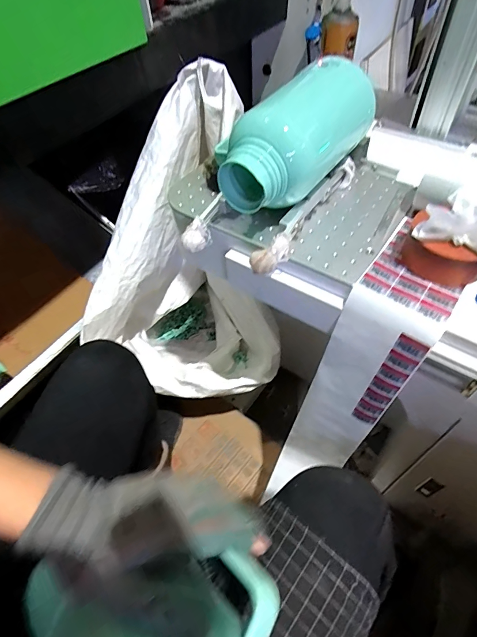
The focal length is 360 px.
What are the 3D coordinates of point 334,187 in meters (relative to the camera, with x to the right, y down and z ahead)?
(0.145, -0.197, 0.550)

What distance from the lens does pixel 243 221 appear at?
0.524 metres

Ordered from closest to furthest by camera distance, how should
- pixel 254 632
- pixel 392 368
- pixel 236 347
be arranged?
pixel 254 632 → pixel 392 368 → pixel 236 347

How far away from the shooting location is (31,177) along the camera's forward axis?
788 mm

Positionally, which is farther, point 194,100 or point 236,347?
point 236,347

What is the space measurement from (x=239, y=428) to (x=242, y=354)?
0.199m

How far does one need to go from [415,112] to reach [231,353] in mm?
661

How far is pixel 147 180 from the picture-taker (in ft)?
2.564

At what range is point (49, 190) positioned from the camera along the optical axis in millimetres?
839

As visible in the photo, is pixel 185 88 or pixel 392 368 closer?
pixel 392 368

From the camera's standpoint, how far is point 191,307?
1.231m

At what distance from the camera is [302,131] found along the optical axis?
0.466 meters

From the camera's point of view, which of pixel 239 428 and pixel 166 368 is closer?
pixel 166 368

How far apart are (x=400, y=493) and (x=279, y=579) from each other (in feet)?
1.657

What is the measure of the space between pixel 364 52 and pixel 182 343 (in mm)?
1178

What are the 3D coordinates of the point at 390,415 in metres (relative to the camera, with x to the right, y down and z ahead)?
(0.399, 0.253, 0.956)

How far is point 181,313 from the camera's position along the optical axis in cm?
121.9

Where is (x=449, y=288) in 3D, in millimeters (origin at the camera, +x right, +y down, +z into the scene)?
(256, -37, 443)

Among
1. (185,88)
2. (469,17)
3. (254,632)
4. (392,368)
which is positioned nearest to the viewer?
(254,632)

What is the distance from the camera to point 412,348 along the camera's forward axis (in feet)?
1.406

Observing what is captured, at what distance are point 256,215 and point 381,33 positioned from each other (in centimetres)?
115.5

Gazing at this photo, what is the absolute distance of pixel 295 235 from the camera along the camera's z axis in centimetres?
49.7

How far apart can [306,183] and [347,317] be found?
0.602ft
